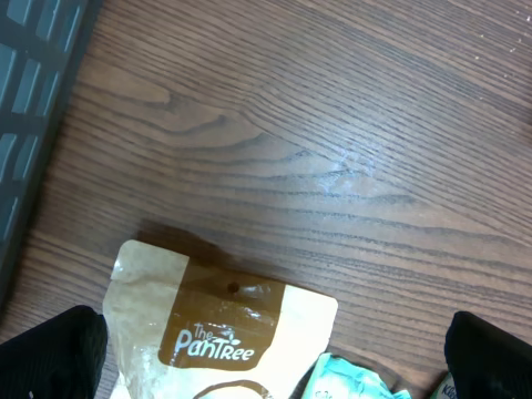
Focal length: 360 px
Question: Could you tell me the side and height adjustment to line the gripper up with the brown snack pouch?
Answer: Move the gripper 3.2 cm to the left and 10.2 cm down.

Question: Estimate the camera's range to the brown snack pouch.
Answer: It's 22.7 cm away.

